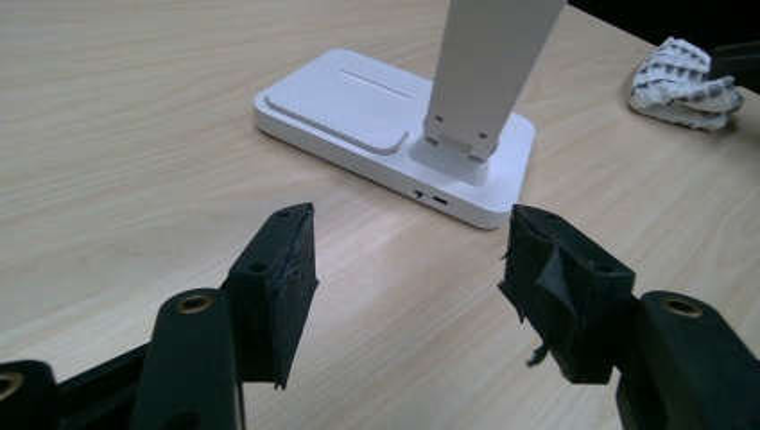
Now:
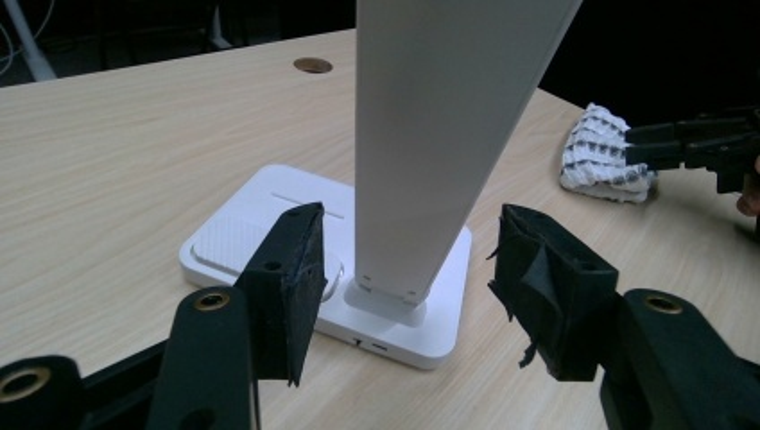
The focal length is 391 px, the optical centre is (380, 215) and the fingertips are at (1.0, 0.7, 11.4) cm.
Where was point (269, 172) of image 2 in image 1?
[337, 54]
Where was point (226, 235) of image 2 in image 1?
[299, 92]
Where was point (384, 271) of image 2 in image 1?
[458, 116]
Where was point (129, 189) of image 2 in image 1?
[206, 56]
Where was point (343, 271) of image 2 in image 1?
[407, 135]
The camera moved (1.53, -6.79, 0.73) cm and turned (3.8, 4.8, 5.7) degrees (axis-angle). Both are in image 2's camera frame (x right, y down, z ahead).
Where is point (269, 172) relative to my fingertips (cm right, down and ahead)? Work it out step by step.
In image 1: (337, 54)
Lens distortion: small
Without the rotation = (337, 54) rotated by (-3.8, -4.8, -5.7) degrees = (291, 88)
Parallax in y = 88 - 172 = -84 px
Pixels from centre = 88 - 215 = -127 px
Depth = (focal length * move down - pixels from centre * move ahead) / parallax = (391 * (-6.79) - (-127) * 0.73) / (-84) = (-2654.89 - (-92.71)) / (-84) = -2562.18 / (-84) = 30.5 cm
Right of the camera = (x - centre x) * depth / focal length = (269 - 380) * 30.5 / 391 = -8.7 cm
Down from the camera = (y - centre y) * depth / focal length = (172 - 215) * 30.5 / 391 = -3.4 cm
From the fingertips = (right, down, depth) - fingertips = (-8.7, -3.4, 30.5) - (1.0, 0.7, 11.4) = (-9.7, -4.1, 19.1) cm
Between the fingers? no
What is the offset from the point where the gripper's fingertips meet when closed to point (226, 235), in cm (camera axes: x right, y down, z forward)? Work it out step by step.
In image 1: (299, 92)
Lens distortion: small
Without the rotation = (299, 92) rotated by (-3.8, -4.8, -5.7) degrees = (255, 128)
Parallax in y = 128 - 235 = -107 px
Pixels from centre = 128 - 215 = -87 px
Depth = (focal length * move down - pixels from centre * move ahead) / parallax = (391 * (-6.79) - (-87) * 0.73) / (-107) = (-2654.89 - (-63.51)) / (-107) = -2591.38 / (-107) = 24.2 cm
Right of the camera = (x - centre x) * depth / focal length = (226 - 380) * 24.2 / 391 = -9.5 cm
Down from the camera = (y - centre y) * depth / focal length = (235 - 215) * 24.2 / 391 = 1.2 cm
From the fingertips = (right, down, depth) - fingertips = (-9.5, 1.2, 24.2) - (1.0, 0.7, 11.4) = (-10.5, 0.5, 12.8) cm
Between the fingers? no
